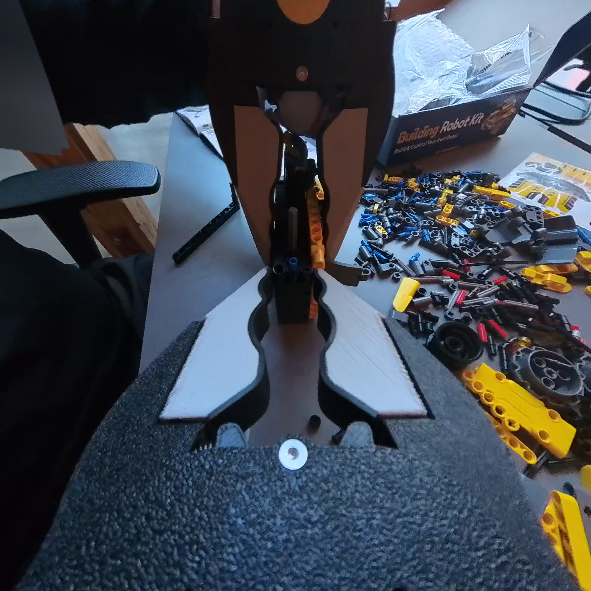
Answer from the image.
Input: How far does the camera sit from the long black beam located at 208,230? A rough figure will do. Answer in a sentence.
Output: The camera is 26 cm from the long black beam located at 208,230.
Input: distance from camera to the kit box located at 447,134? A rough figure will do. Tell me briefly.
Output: Around 32 cm.
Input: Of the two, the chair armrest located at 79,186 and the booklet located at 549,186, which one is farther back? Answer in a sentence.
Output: The chair armrest is the more distant one.
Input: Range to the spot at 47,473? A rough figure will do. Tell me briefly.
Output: 19 cm from the camera.
